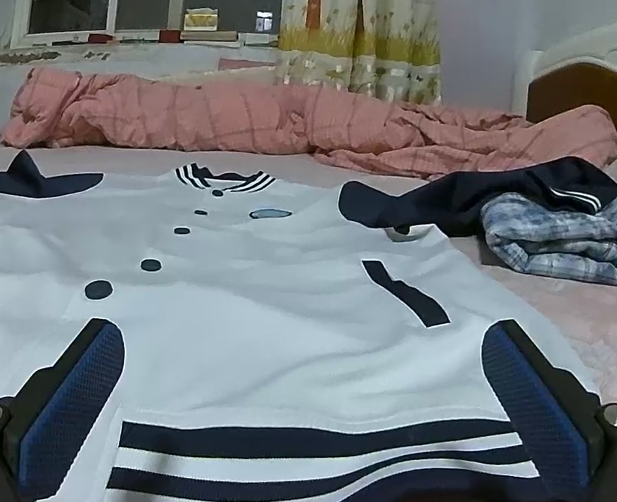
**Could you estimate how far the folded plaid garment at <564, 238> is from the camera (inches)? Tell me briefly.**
Looks like 15.7 inches.

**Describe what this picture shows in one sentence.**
Two dark gripper fingers reach over a white jacket with dark trim spread on a bed, with a folded plaid item to the right and a rumpled pink quilt, a curtain and a window behind.

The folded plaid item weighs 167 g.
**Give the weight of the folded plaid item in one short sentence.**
The folded plaid item weighs 167 g.

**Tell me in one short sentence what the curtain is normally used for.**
It is normally used to cover a window for privacy and to block light.

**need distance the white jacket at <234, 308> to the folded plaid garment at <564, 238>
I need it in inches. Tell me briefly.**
The distance is about 13.6 inches.

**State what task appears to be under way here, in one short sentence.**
A garment laid out on a bed seems to be getting folded.

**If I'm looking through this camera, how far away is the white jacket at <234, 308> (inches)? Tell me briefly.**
It's about 10.0 inches away.

